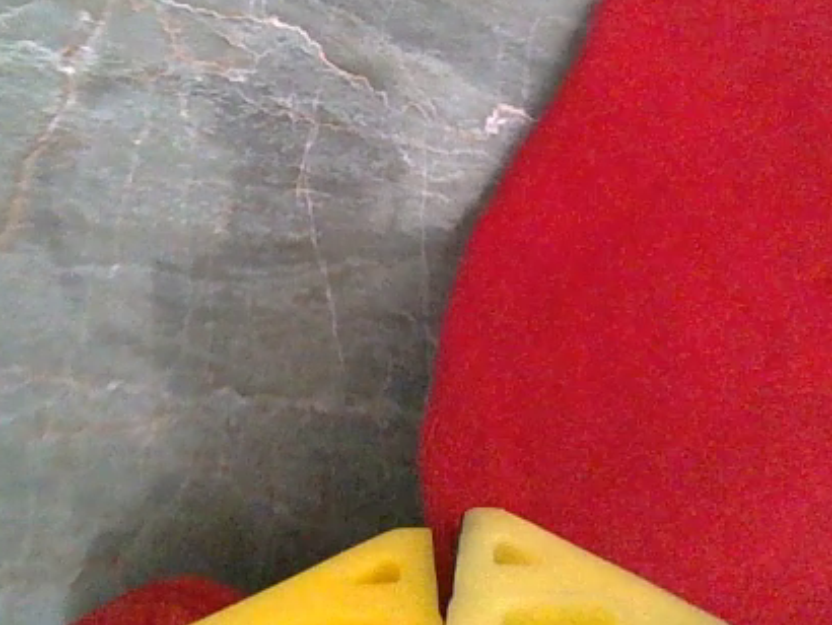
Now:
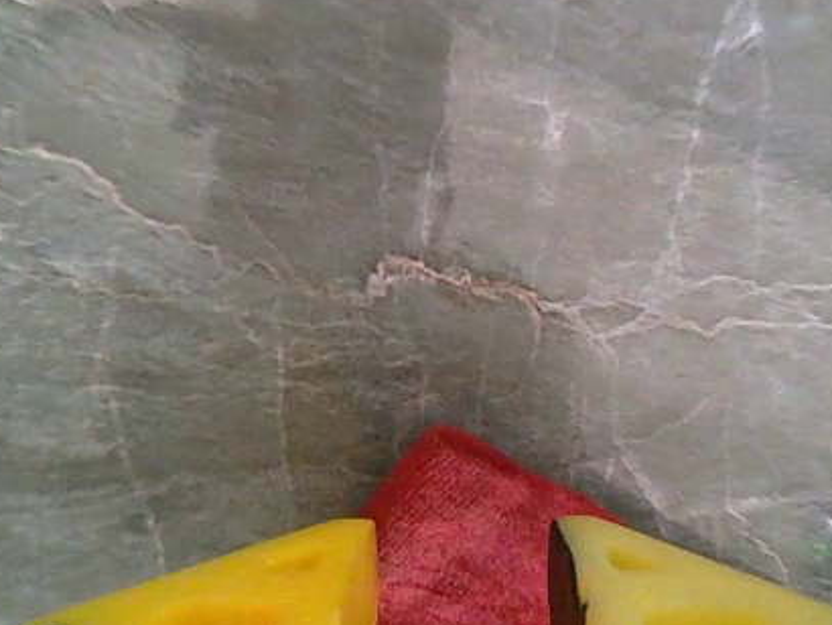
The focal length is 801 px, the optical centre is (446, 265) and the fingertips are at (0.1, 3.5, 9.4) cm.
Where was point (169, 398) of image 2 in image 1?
[347, 201]
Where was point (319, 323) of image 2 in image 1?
[452, 150]
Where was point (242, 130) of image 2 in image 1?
[407, 11]
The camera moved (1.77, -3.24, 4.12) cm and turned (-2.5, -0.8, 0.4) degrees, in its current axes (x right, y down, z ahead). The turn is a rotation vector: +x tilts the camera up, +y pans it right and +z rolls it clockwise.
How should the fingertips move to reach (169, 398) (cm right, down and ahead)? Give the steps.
Same point in image 1: (347, 201)
Lens distortion: small
Corrected for the turn = (347, 201) rotated by (2.5, 0.8, -0.4) degrees = (357, 166)
Disparity in y = 166 − 398 = -232 px
Pixels from centre = 166 − 265 = -99 px
Depth = (focal length × move down − pixels from centre × move ahead) ÷ disparity = (801 × (-3.24) − (-99) × 4.12) ÷ (-232) = (-2595.24 − (-407.88)) ÷ (-232) = -2187.36 ÷ (-232) = 9.4 cm
Right of the camera = (x − centre x) × depth ÷ focal length = (169 − 446) × 9.4 ÷ 801 = -3.3 cm
Down from the camera = (y − centre y) × depth ÷ focal length = (398 − 265) × 9.4 ÷ 801 = 1.6 cm
Offset = (right, down, depth) − fingertips = (-3.3, 1.6, 9.4) − (0.1, 3.5, 9.4) = (-3.4, -1.9, 0.0) cm
Between the fingers? maybe
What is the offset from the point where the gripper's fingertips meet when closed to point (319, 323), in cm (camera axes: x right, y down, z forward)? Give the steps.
Same point in image 1: (452, 150)
Lens distortion: small
Corrected for the turn = (452, 150) rotated by (2.5, 0.8, -0.4) degrees = (462, 114)
Disparity in y = 114 − 323 = -209 px
Pixels from centre = 114 − 265 = -151 px
Depth = (focal length × move down − pixels from centre × move ahead) ÷ disparity = (801 × (-3.24) − (-151) × 4.12) ÷ (-209) = (-2595.24 − (-622.12)) ÷ (-209) = -1973.12 ÷ (-209) = 9.4 cm
Right of the camera = (x − centre x) × depth ÷ focal length = (319 − 446) × 9.4 ÷ 801 = -1.5 cm
Down from the camera = (y − centre y) × depth ÷ focal length = (323 − 265) × 9.4 ÷ 801 = 0.7 cm
Offset = (right, down, depth) − fingertips = (-1.5, 0.7, 9.4) − (0.1, 3.5, 9.4) = (-1.6, -2.8, 0.0) cm
Between the fingers? no
